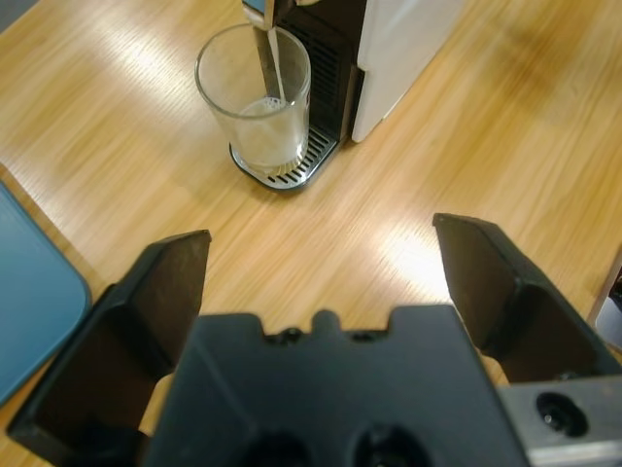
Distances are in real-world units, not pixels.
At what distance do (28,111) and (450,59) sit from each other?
453 mm

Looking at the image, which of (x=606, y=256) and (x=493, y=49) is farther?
(x=493, y=49)

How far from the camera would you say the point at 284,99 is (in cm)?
25.9

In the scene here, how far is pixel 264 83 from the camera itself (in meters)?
0.245

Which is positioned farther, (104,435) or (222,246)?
(222,246)

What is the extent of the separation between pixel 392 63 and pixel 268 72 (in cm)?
9.7

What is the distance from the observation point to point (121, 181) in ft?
0.910

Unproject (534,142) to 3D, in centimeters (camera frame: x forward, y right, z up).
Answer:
(29.9, 22.6, 11.4)

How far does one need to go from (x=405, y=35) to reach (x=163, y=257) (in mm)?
214

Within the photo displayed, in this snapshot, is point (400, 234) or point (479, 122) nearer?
point (400, 234)

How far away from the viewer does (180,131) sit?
0.290 metres

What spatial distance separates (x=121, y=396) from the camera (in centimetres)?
7.3

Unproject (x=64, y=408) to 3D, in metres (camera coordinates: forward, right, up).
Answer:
(0.056, -0.050, -0.031)

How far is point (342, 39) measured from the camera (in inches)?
6.68

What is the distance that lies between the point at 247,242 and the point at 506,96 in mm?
316

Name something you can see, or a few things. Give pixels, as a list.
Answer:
- glass [254,102]

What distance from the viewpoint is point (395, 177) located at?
0.287 m

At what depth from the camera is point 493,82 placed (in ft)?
1.025
